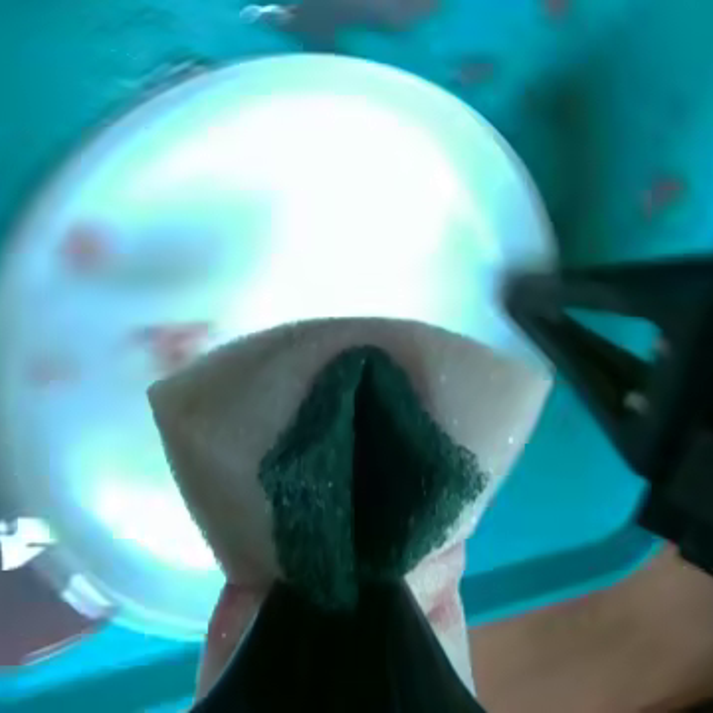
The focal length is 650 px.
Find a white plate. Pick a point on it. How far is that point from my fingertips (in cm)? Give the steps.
Where the fingertips would meet: at (329, 586), depth ~ 9.5 cm
White plate: at (302, 191), depth ~ 20.0 cm
Forward = object depth - fingertip depth = 20.0 - 9.5 = 10.5 cm
Right of the fingertips ~ -1.0 cm
Down from the fingertips ~ -8.6 cm
Straight-line distance = sqrt(forward**2 + right**2 + down**2) = sqrt(10.5**2 + (-1.0)**2 + (-8.6)**2) = 13.6 cm
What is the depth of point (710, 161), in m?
0.270
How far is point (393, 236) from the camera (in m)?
0.219
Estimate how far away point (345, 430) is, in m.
0.084
